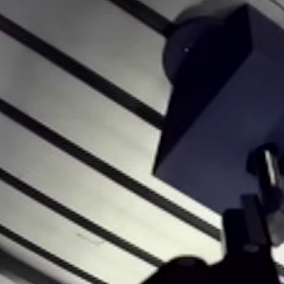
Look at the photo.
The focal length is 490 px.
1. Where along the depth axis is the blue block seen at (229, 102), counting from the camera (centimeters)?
The depth is 19.4 cm.
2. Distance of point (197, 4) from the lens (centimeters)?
It's 24.5 cm away.
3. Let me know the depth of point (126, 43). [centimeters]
Maybe 26.4 cm.
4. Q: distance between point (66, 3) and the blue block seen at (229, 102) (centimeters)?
I get 11.5 cm.
